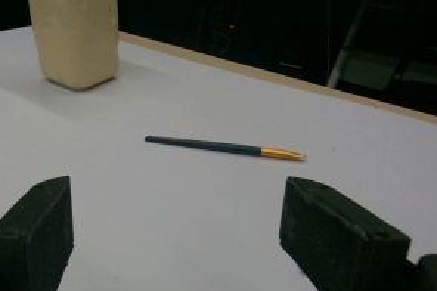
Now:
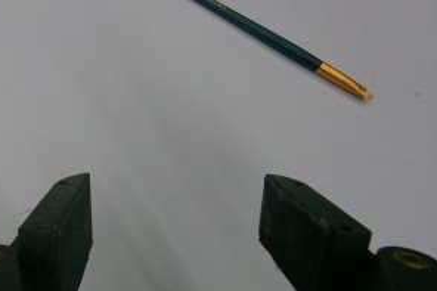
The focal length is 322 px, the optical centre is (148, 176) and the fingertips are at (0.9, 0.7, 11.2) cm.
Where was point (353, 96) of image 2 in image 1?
[294, 160]
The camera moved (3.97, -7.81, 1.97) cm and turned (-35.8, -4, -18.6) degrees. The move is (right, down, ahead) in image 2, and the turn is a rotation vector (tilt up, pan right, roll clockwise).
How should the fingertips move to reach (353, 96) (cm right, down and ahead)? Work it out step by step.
In image 1: (294, 160)
Lens distortion: small
Without the rotation = (294, 160) rotated by (35.8, 4, 18.6) degrees = (392, -8)
Parallax in y = -8 − 96 = -104 px
Pixels from centre = -8 − 176 = -184 px
Depth = (focal length × move down − pixels from centre × move ahead) ÷ parallax = (322 × (-7.81) − (-184) × 1.97) ÷ (-104) = (-2514.82 − (-362.48)) ÷ (-104) = -2152.34 ÷ (-104) = 20.7 cm
Right of the camera = (x − centre x) × depth ÷ focal length = (353 − 148) × 20.7 ÷ 322 = 13.2 cm
Down from the camera = (y − centre y) × depth ÷ focal length = (96 − 176) × 20.7 ÷ 322 = -5.1 cm
From the fingertips = (right, down, depth) − fingertips = (13.2, -5.1, 20.7) − (0.9, 0.7, 11.2) = (12.3, -5.8, 9.5) cm
Would closing now pinch that exact spot? no
